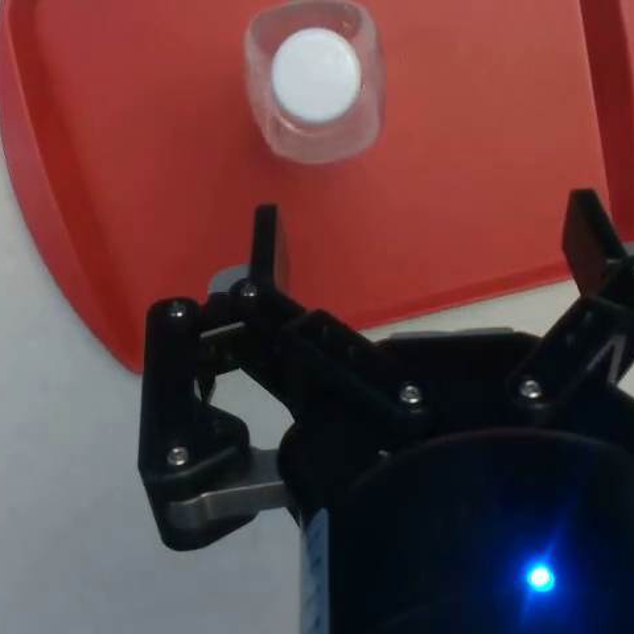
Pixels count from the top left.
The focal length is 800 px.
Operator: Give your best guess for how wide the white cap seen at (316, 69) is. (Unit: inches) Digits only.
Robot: 1.2
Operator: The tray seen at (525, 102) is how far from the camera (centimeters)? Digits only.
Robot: 50.4
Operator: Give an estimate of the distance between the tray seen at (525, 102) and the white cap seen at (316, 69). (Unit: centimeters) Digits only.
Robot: 25.6
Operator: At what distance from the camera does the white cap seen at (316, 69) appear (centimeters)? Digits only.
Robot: 28.8
